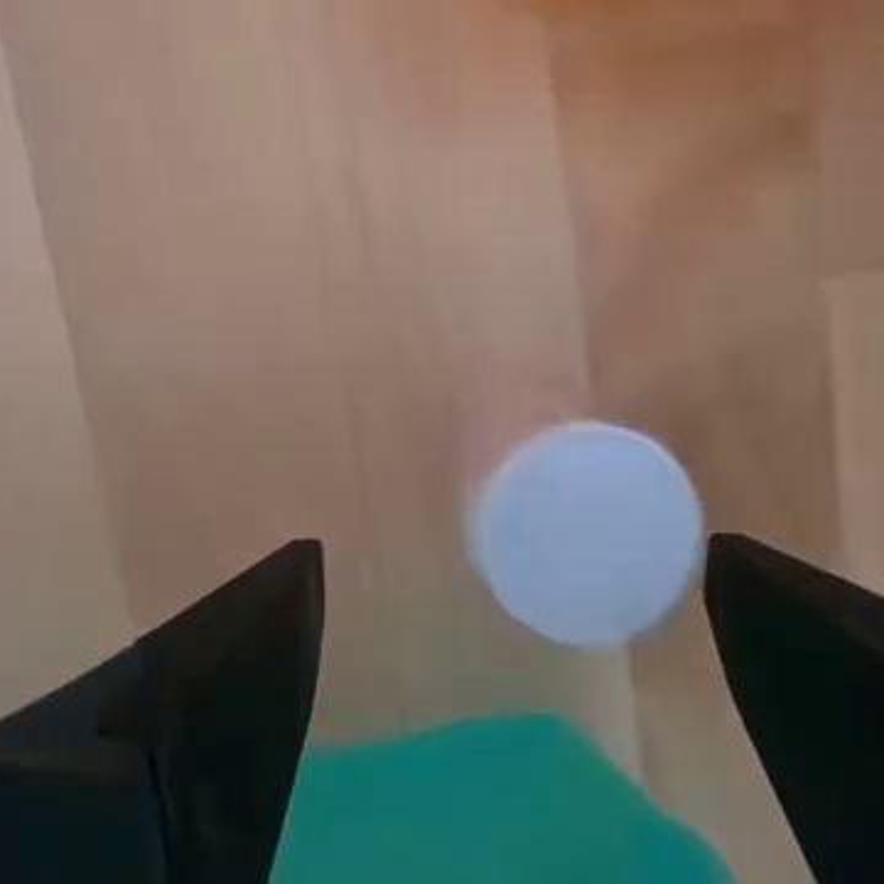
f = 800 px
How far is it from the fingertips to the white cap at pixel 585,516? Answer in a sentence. The white cap at pixel 585,516 is located 2.0cm from the end effector's fingertips.
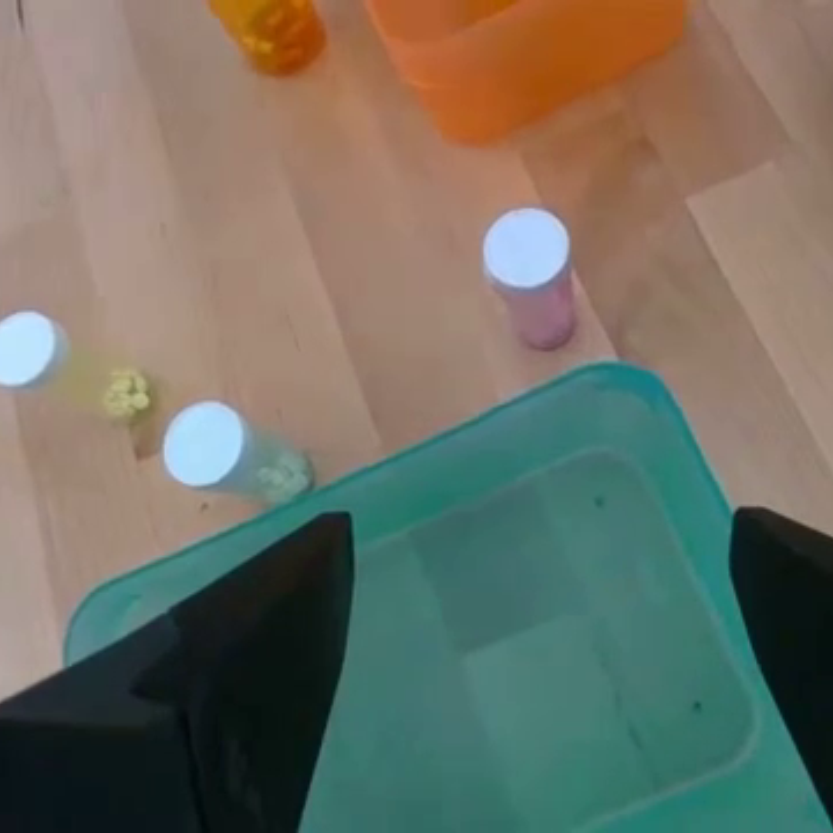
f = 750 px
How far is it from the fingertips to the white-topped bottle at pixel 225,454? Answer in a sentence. The white-topped bottle at pixel 225,454 is located 14.2cm from the end effector's fingertips.
